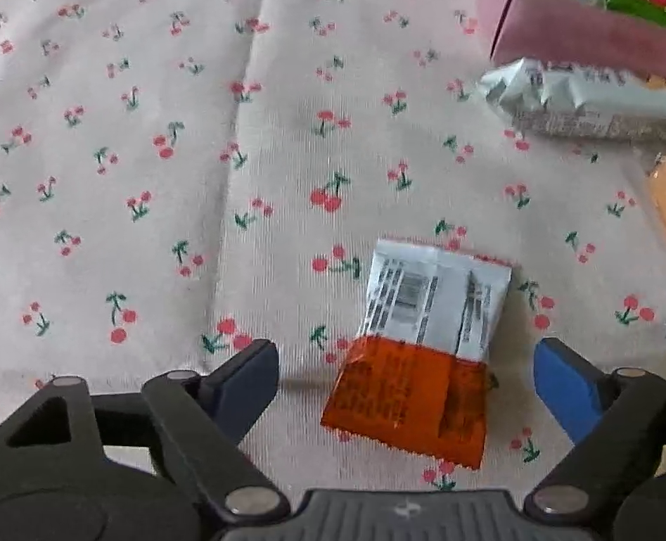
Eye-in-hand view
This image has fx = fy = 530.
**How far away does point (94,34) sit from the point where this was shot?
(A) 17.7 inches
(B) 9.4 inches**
(B)

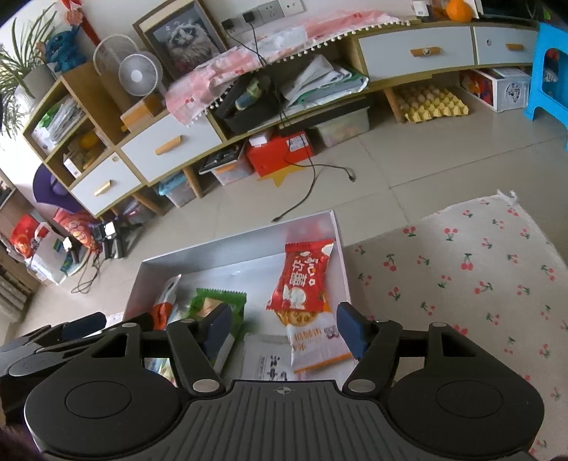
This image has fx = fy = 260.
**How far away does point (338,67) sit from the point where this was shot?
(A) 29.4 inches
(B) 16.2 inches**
(A)

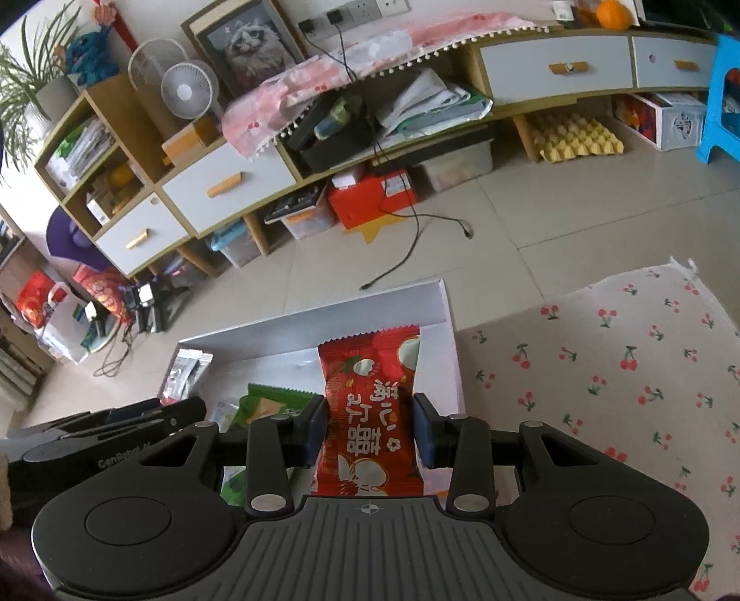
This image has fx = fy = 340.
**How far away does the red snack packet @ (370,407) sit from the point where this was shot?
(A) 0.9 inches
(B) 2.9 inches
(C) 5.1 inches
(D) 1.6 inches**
(C)

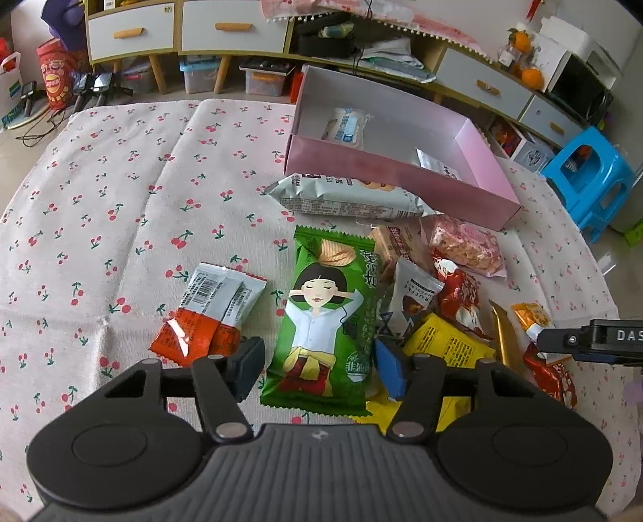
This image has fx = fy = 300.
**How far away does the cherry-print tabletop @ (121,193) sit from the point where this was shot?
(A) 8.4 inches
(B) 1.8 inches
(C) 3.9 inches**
(A)

